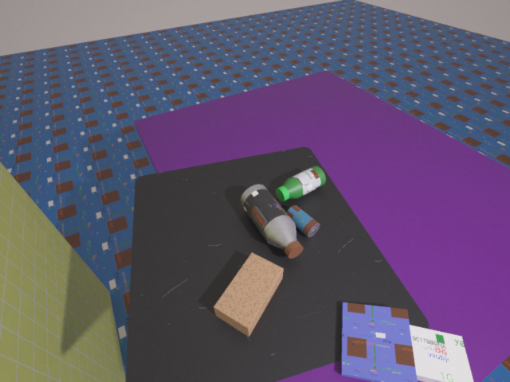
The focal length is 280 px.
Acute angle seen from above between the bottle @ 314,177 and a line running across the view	33°
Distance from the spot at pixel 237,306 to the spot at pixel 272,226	14.5 cm
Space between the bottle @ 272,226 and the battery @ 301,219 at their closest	0.6 cm
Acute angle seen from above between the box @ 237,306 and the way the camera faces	32°
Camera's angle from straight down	45°
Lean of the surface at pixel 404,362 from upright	77°
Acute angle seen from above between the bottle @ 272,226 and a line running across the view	62°
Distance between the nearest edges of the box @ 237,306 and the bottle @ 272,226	2.7 cm
